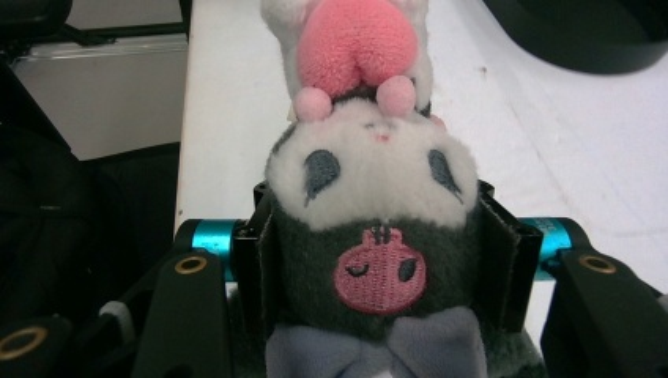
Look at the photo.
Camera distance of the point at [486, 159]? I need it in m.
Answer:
Around 0.25 m.
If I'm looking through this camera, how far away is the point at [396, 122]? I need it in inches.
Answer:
The point at [396, 122] sits about 3 in away.
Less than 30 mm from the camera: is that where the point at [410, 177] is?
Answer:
Nope.
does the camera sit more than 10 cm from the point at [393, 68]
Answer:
Nope.
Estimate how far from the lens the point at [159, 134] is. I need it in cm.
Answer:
About 112 cm from the camera.
